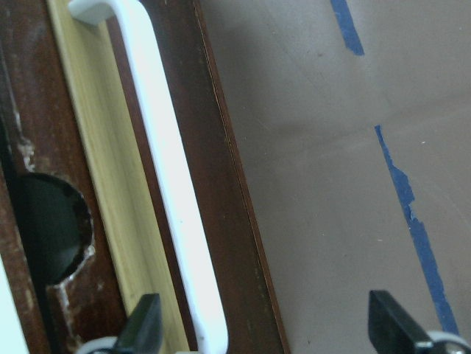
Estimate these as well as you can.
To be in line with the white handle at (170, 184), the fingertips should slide 3.7 cm to the left.
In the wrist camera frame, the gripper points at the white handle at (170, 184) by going up.
